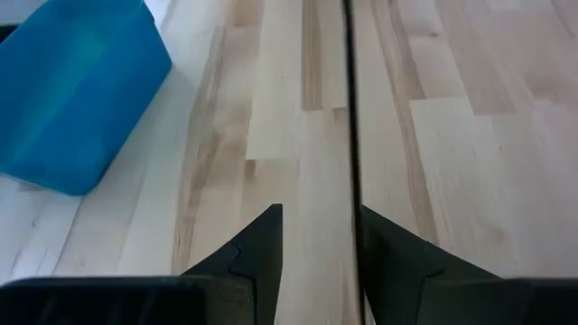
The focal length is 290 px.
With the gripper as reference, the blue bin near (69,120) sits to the left.
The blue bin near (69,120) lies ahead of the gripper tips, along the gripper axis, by 12 cm.
